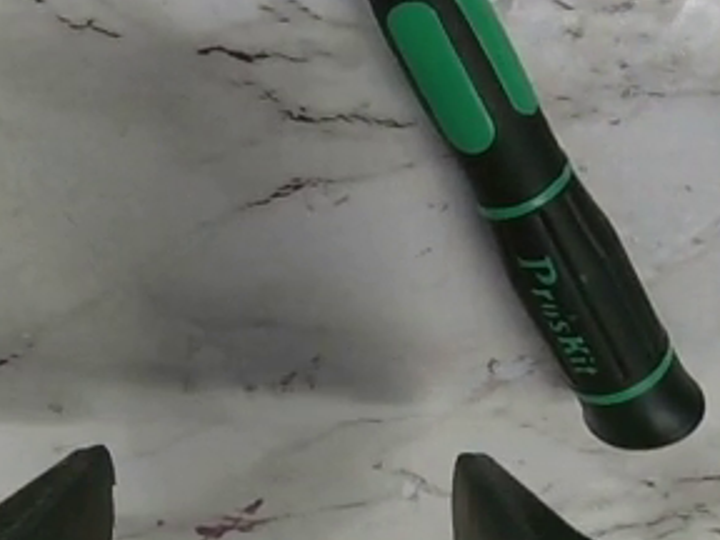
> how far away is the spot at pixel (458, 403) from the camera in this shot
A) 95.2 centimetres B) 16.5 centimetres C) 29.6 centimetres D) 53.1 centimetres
B)
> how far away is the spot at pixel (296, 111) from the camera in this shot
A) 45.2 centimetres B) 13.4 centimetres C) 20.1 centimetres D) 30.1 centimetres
B)
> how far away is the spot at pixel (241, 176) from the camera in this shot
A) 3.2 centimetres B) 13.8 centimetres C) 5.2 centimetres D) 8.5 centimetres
B)
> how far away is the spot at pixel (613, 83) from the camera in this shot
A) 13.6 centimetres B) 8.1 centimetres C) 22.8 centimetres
A)
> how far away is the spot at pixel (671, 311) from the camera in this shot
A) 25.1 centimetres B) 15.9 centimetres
B)
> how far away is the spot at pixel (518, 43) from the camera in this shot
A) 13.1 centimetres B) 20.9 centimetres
A)
